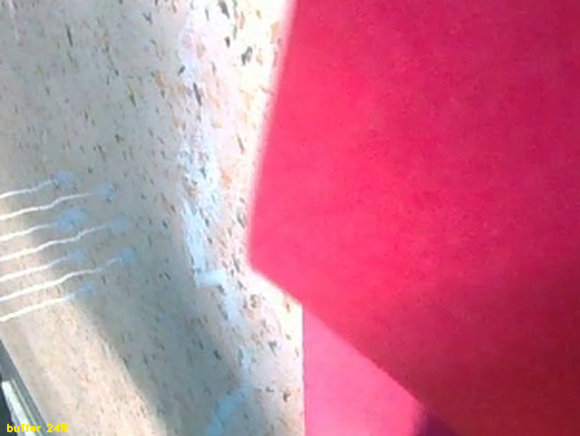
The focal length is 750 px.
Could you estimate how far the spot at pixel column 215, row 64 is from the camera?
11.9 cm

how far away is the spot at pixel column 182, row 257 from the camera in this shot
16.3 cm

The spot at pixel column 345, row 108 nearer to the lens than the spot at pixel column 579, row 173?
no

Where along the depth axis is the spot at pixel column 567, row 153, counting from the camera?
6.1 cm

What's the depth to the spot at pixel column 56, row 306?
32.7 cm

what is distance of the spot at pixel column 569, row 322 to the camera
6.7 cm

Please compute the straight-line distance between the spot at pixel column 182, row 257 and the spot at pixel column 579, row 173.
11.2 cm

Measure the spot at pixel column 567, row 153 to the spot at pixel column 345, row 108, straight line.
3.2 cm

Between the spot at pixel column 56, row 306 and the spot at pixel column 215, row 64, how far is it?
23.2 cm

